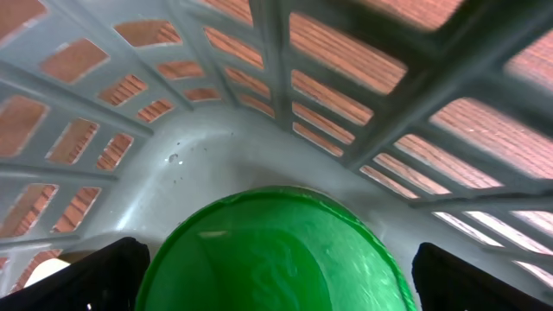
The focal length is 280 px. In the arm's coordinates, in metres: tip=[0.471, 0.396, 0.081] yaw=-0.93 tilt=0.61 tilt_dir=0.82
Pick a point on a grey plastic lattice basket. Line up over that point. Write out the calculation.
Grey plastic lattice basket: at (164, 92)
Spot straight below the gripper: (274, 255)
Offset right in the image ≈ -0.057 m
Offset up in the image ≈ 0.069 m
Image right, in the arm's axes = (cos(yaw), sin(yaw)) = (cos(-0.93), sin(-0.93)) = (0.598, -0.802)
Image up, in the arm's axes = (-sin(yaw), cos(yaw)) = (0.802, 0.598)
Move = offset right * image right + offset up * image up = -0.057 * (0.598, -0.802) + 0.069 * (0.802, 0.598) = (0.021, 0.087) m
Target = tip + move = (0.471, 0.396) + (0.021, 0.087) = (0.492, 0.483) m
Distance to move = sqrt(0.021^2 + 0.087^2) = 0.089 m
Lined up before the move (within 0.02 m)? 0.089 >= 0.02, so no
